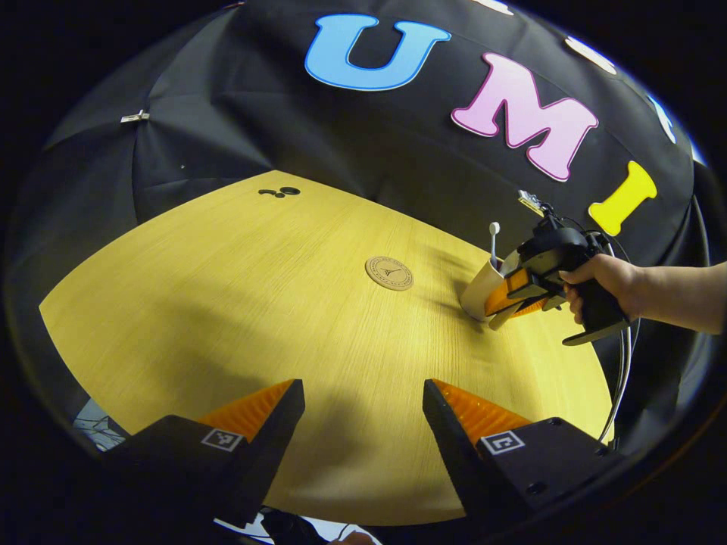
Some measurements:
I'd like to know which is nearer the camera: the round coaster @ (389, 272) or the yellow table @ (262, 318). Return JSON.
=> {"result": "yellow table"}
What depth would a depth sensor at the camera report for pixel (507, 442) in inches? Return JSON.
=> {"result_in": 2.3}
Would the pale cup @ (480, 291) be more than 8 inches from the camera in this shot? Return JSON.
=> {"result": true}
Guess how far pixel (414, 266) is from the lens. (Unit: inches) Return JSON.
=> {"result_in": 18.4}
